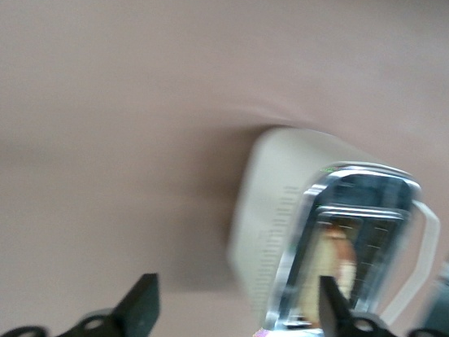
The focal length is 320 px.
What distance along the pointing axis separates the jaws from the bread @ column 337, row 260? A rough figure will do. Say it as you would aloud.
one hundred fifty-seven millimetres
From the camera, how far is the cream toaster @ column 281, row 218? A rough figure will do. Say it as you would aloud.
three hundred fifty-five millimetres
Need the left-right offset of the bread @ column 337, row 260 wrt the fingertips. A rough figure will do. Say it as you would aloud.
ninety millimetres to the right
